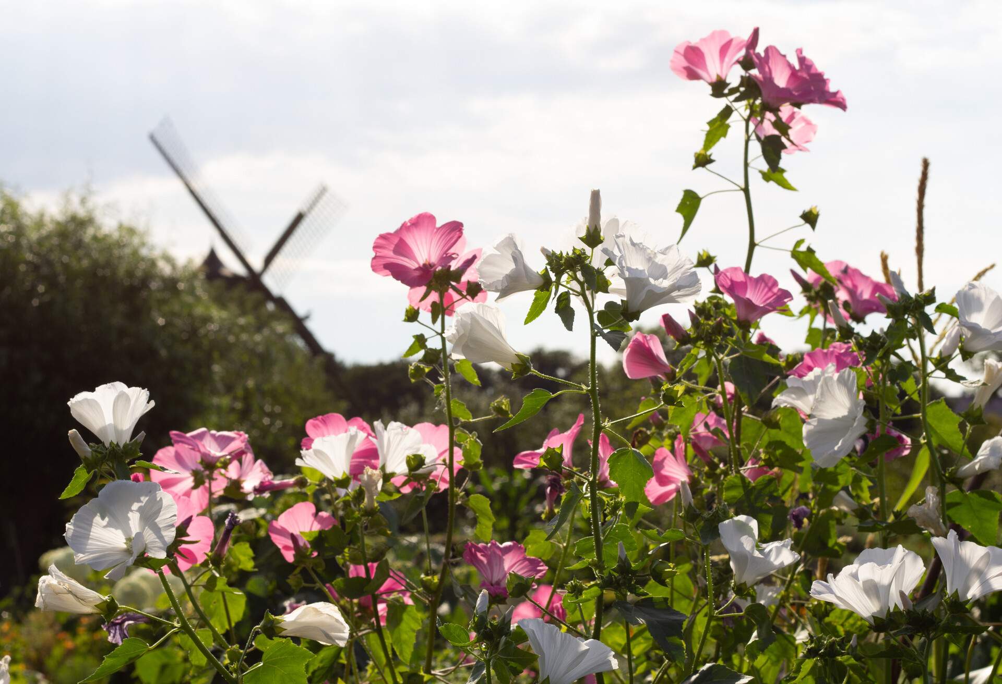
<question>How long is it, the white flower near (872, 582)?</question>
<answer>0.07 meters.</answer>
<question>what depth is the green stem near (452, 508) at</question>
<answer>0.86 meters.</answer>
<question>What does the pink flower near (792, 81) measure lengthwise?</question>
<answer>0.08 meters.</answer>
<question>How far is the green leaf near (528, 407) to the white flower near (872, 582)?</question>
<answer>0.23 meters.</answer>
